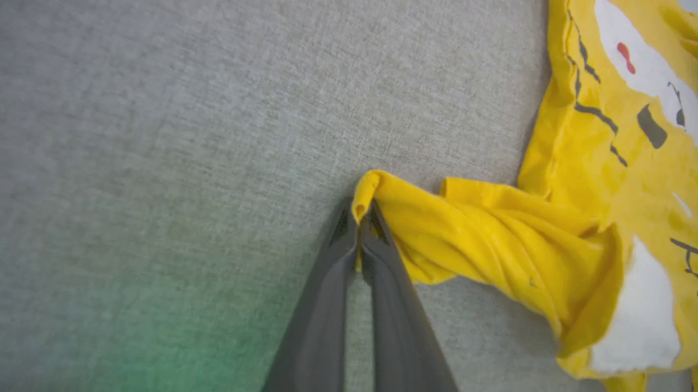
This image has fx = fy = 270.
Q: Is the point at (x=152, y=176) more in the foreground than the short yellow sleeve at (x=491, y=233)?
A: yes
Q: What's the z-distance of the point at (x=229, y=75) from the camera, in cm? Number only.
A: 8.7
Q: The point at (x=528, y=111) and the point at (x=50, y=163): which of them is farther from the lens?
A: point at (x=528, y=111)
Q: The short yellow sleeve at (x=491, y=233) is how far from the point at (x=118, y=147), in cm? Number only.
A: 13.1
